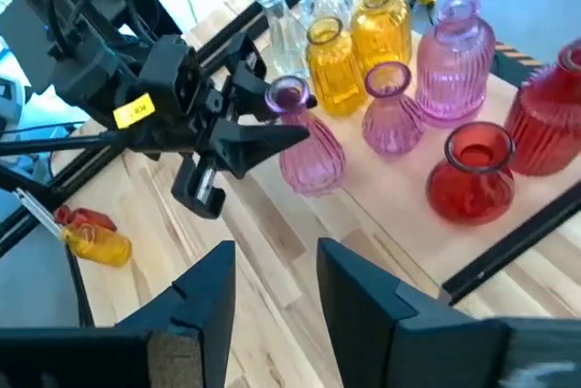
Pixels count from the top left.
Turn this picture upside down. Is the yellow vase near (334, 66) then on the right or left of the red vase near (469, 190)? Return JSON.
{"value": "right"}

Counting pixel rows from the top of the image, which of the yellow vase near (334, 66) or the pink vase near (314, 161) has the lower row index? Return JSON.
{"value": "the yellow vase"}

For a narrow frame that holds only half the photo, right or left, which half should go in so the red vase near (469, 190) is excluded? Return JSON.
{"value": "left"}

